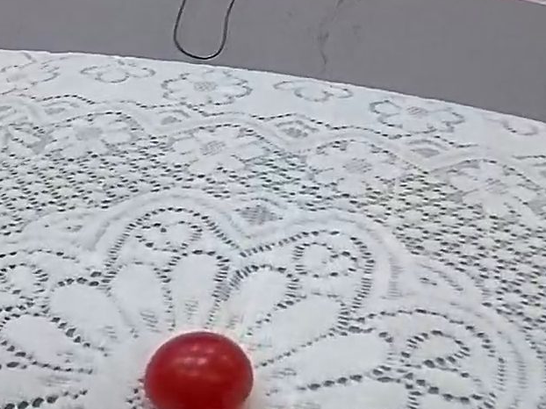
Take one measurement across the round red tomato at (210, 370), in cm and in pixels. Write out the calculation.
True size ≈ 3.2 cm
Endpoints: (144, 384), (249, 362)
Size in the image = √((249 − 144)² + (384 − 362)²) = 107 px
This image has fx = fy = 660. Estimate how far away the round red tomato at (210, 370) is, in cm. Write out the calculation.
Distance from the camera = focal length × true size / size in the image = 660 × 3.2 / 107 = 19.7 cm
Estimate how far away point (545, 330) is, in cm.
24.2
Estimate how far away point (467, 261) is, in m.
0.28
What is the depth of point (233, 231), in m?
0.29
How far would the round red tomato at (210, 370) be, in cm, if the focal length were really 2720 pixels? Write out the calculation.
Distance from the camera = focal length × true size / size in the image = 2720 × 3.2 / 107 = 81.3 cm
